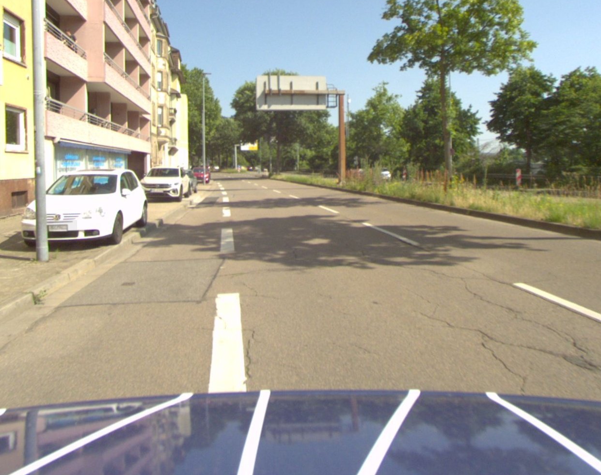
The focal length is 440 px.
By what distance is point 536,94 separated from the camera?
1196 inches

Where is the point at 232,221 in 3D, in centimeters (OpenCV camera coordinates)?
(-214, -52, 1343)

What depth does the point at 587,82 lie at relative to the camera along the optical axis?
29076 millimetres

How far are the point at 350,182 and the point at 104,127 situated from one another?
45.9 ft

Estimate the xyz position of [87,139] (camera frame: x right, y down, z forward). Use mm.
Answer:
(-9676, -4403, 18780)

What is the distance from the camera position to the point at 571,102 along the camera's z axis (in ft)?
91.4

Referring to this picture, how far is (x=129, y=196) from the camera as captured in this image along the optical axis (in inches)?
380

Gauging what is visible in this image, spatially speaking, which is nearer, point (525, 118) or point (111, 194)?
point (111, 194)

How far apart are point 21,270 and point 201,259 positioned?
295cm

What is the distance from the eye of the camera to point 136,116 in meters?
31.1

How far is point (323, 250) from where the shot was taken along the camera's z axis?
9.15m

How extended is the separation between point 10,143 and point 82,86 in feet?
19.2

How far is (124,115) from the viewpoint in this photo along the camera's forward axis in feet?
88.7

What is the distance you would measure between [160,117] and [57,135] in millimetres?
25762

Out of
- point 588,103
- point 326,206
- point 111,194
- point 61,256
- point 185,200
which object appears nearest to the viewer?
point 61,256

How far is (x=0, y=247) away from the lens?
347 inches

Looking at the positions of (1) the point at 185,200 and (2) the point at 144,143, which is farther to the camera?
(2) the point at 144,143

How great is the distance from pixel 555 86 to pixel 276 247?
2974cm

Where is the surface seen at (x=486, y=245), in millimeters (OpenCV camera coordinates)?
(3825, 98, 9683)

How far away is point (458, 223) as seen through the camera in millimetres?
12886

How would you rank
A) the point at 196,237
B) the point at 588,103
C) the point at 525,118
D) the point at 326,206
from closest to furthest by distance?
the point at 196,237
the point at 326,206
the point at 588,103
the point at 525,118

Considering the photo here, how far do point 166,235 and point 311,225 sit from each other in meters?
4.13

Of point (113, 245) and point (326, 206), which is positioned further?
point (326, 206)
